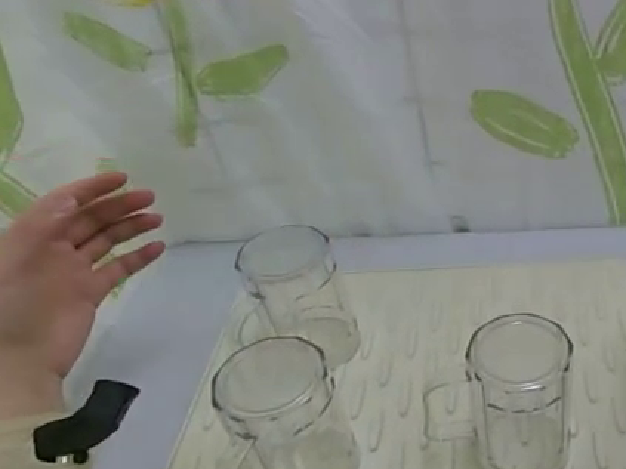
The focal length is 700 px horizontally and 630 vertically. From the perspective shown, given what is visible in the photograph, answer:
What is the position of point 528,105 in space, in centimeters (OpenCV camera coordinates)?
(19.7, -13.5, 63.9)

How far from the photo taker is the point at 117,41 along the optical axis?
2.191 ft

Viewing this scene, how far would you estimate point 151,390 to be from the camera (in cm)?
76.4

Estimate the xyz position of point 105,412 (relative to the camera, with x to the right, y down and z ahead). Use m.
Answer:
(-0.118, 0.120, 0.518)

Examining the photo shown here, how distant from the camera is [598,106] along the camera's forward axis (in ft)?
2.06

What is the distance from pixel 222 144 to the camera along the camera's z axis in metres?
0.74

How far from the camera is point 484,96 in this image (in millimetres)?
643

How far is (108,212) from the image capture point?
625 mm

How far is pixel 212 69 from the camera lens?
26.76 inches

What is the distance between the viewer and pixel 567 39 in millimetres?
587

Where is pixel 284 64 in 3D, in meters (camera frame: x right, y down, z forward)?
(-0.025, -0.172, 0.670)

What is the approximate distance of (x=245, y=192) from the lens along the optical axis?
30.94 inches
